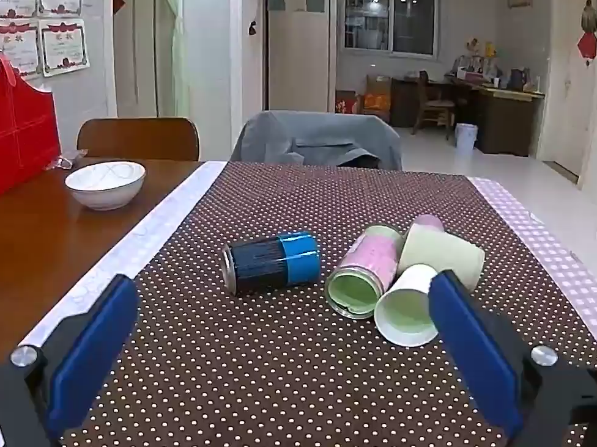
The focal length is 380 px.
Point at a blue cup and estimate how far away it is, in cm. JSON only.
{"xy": [271, 262], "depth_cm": 44.2}
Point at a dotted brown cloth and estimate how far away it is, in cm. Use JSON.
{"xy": [278, 405], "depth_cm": 29.5}
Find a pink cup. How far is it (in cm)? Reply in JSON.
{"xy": [364, 274], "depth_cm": 39.2}
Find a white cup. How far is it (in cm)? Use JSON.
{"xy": [407, 304], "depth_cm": 36.7}
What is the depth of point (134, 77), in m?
2.41
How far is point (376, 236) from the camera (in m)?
0.47
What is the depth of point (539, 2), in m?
3.35
